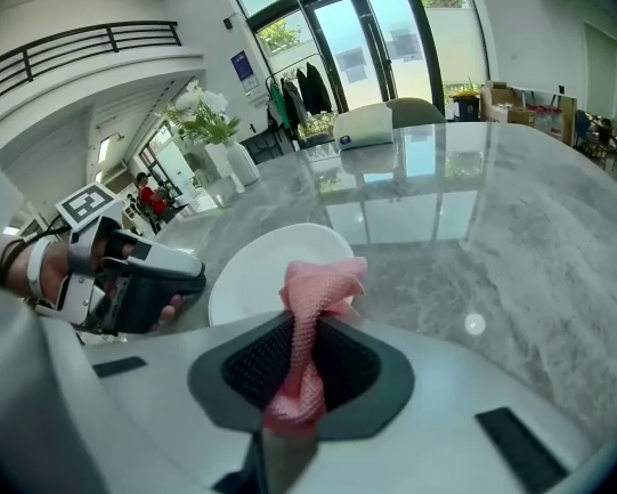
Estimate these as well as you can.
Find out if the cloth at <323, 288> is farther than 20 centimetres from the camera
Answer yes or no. No.
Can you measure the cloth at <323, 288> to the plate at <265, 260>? 11 centimetres.
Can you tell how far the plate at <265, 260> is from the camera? 20 centimetres.
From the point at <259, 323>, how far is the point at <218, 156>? 356 centimetres.
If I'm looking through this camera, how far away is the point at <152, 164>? 338 centimetres.
